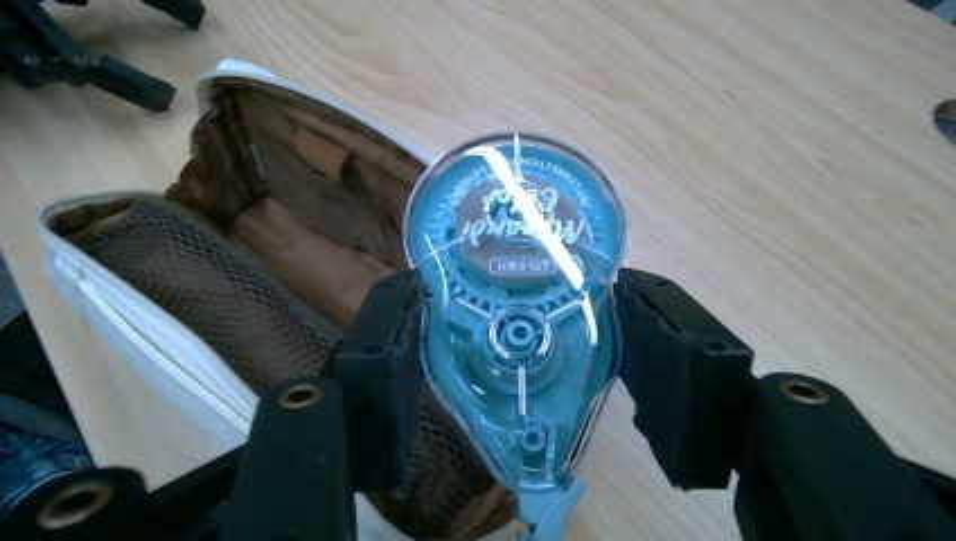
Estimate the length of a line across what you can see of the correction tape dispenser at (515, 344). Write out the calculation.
True size ≈ 6.7 cm
Edges: (515, 134), (515, 494)
Apparent size = 494 − 134 = 360 px
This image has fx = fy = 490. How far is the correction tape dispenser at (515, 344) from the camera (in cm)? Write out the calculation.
Distance from the camera = focal length × true size ÷ apparent size = 490 × 6.7 ÷ 360 = 9.1 cm
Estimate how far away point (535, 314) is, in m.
0.09
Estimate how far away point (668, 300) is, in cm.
8.1
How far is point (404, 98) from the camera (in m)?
0.33
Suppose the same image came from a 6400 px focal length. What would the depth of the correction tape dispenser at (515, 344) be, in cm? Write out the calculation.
Distance from the camera = focal length × true size ÷ apparent size = 6400 × 6.7 ÷ 360 = 119.1 cm
